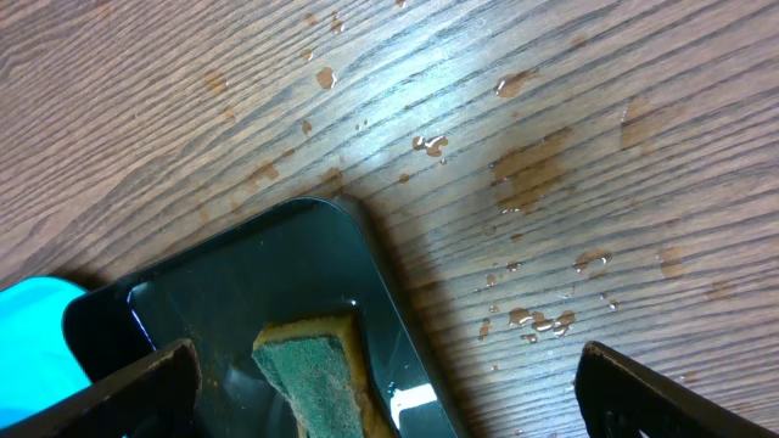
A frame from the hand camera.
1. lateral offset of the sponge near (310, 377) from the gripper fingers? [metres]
0.039m left, roughly.
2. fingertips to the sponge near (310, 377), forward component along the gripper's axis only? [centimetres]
Approx. 7.9cm.
